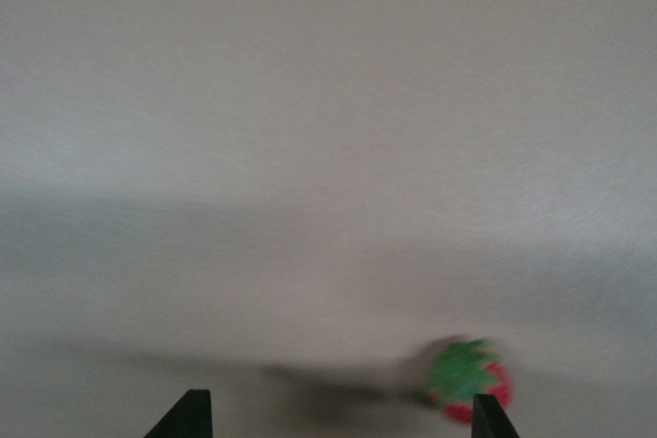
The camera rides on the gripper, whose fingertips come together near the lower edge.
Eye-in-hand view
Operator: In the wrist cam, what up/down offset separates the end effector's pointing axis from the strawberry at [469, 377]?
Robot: Looks like 1.6cm up.
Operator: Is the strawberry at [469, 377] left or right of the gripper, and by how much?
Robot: Just about 4.7cm to the right.
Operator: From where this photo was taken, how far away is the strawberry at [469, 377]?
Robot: Its depth is about 16.3cm.
